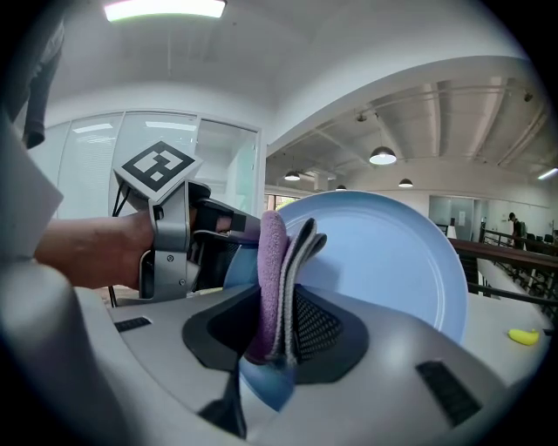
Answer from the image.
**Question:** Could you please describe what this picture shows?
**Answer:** The picture is a wide-angle view from a gripper holding purple and grey fabric in front of a large round blue object, with another gripper device and a person's arm on the left and a bright indoor space behind.

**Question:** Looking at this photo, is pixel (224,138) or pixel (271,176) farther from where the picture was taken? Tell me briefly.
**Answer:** Looks like pixel (271,176).

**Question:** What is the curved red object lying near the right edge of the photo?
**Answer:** The curved object near the right edge is yellow rather than red, and it resembles a banana.

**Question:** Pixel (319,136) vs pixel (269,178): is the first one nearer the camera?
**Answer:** Yes

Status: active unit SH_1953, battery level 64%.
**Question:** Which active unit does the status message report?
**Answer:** The status message reports the active unit as SH_1953.

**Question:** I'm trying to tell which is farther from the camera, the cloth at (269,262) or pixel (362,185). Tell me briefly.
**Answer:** Farther: pixel (362,185)

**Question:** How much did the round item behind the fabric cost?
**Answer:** The price of the round item cannot be determined from the photo.

